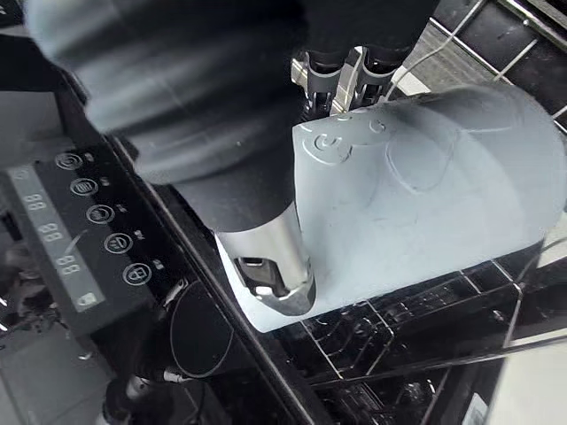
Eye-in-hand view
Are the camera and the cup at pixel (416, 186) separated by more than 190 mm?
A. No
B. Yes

A

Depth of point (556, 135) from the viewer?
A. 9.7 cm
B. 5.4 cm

A

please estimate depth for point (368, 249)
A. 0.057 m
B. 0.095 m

B

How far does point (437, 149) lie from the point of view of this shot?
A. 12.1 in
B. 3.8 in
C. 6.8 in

B

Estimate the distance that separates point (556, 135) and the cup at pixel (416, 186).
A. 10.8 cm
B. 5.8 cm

B

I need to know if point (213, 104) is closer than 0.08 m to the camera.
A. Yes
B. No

A

